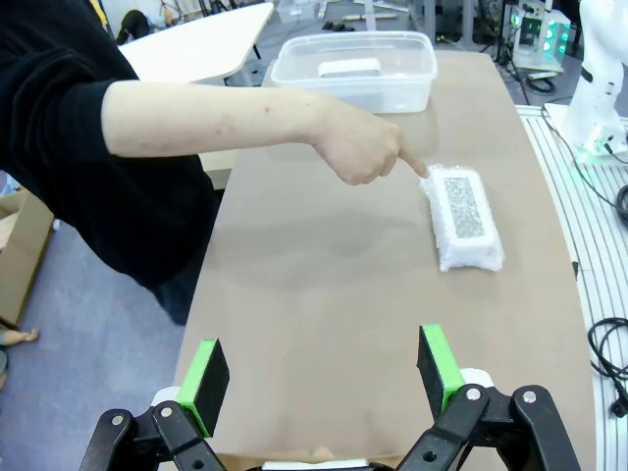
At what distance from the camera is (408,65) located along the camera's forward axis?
0.753 meters

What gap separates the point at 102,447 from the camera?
79 mm

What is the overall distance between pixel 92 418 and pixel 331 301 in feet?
5.131

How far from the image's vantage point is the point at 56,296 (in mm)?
1722

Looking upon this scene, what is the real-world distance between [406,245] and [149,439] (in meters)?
0.479

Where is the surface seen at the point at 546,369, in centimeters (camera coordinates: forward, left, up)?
(38.9, -30.8, -17.3)

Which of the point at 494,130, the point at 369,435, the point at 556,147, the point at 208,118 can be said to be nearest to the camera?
the point at 208,118

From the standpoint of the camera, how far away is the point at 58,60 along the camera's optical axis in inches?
12.42

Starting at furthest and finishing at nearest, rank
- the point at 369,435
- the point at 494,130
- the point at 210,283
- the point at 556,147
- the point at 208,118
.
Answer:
1. the point at 556,147
2. the point at 494,130
3. the point at 210,283
4. the point at 369,435
5. the point at 208,118

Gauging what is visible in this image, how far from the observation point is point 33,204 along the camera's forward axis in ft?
5.915

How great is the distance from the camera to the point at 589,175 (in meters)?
0.697

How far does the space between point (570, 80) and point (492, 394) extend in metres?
3.028

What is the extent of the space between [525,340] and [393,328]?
0.615ft

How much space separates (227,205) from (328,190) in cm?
18.3

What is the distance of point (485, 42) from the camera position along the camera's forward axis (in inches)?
81.70

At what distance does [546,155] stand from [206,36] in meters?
1.164

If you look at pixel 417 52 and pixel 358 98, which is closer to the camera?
pixel 358 98

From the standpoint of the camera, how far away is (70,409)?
134.6 centimetres

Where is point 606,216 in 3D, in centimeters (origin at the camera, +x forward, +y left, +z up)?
(63.2, -67.2, 5.7)

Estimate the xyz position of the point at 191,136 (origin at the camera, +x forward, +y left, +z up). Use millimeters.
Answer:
(356, 134, 111)

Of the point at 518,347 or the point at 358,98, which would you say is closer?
the point at 518,347

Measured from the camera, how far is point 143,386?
1386 mm

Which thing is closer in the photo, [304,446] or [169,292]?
[304,446]
